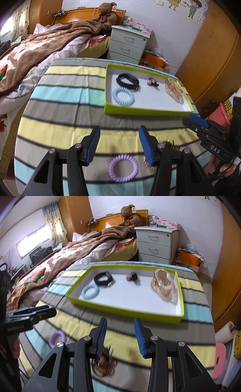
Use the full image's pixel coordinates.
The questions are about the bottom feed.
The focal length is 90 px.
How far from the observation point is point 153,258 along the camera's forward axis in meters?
0.910

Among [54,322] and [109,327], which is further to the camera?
[54,322]

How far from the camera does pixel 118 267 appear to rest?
28.3cm

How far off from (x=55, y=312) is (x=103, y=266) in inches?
8.38

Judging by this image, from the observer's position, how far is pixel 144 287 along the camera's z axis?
237 mm

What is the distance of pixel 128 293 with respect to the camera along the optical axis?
231mm

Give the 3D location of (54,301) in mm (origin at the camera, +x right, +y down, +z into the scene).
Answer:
(-226, 14, 264)

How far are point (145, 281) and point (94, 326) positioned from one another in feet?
0.595

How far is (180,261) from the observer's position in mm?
837

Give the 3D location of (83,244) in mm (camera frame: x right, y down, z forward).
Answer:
(-490, -712, 1037)

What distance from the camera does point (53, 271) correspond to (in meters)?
0.571

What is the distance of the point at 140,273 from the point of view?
27.0 cm

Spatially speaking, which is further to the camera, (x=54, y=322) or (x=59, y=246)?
(x=59, y=246)

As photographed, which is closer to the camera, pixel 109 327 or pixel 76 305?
pixel 109 327

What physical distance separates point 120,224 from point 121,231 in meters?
0.157

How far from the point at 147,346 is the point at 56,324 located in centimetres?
23.3

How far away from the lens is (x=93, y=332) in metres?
0.084
